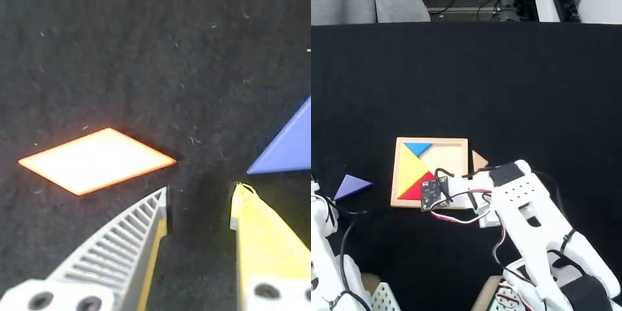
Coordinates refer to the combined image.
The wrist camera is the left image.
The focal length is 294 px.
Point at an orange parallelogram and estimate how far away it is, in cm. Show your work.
Position in the image: (98, 160)
Opposite edges: (88, 135), (105, 186)
Size in the image = √((105 - 88)² + (186 - 135)²) = 54 px
True size ≈ 2.8 cm
Distance from the camera = focal length × true size / size in the image = 294 × 2.8 / 54 = 15.2 cm
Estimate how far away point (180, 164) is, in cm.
14.7
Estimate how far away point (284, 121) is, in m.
0.139
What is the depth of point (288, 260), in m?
0.087
